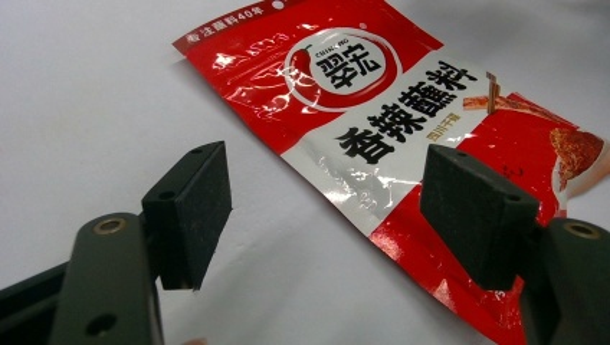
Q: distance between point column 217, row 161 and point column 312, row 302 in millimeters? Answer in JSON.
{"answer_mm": 69}
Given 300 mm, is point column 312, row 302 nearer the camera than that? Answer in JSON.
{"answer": true}
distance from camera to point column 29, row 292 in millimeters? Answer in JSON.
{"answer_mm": 60}
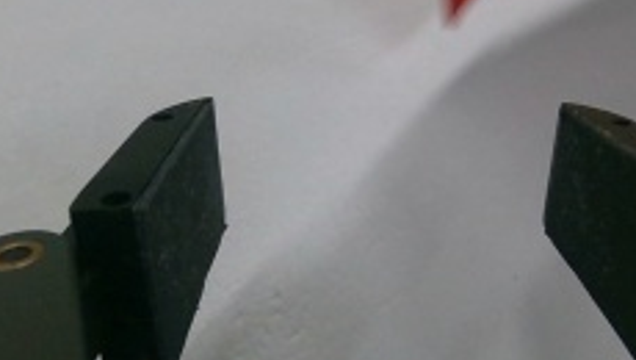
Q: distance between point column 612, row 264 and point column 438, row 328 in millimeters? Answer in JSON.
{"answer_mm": 51}
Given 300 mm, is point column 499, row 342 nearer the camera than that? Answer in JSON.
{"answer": true}
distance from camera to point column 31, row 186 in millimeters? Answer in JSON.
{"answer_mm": 144}
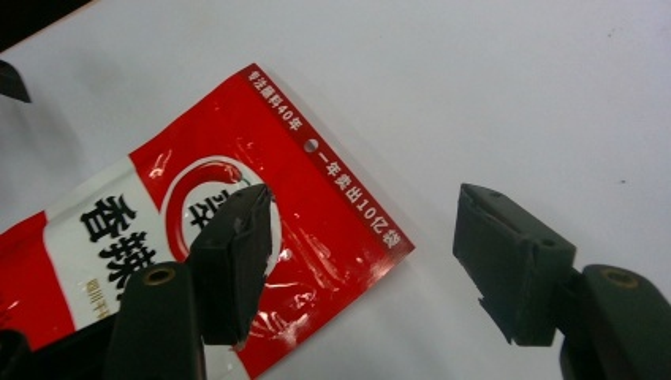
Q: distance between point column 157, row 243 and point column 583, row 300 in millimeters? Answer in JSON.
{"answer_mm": 194}
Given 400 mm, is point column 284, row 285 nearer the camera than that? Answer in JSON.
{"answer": true}
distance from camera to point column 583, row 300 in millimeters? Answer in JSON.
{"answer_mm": 63}
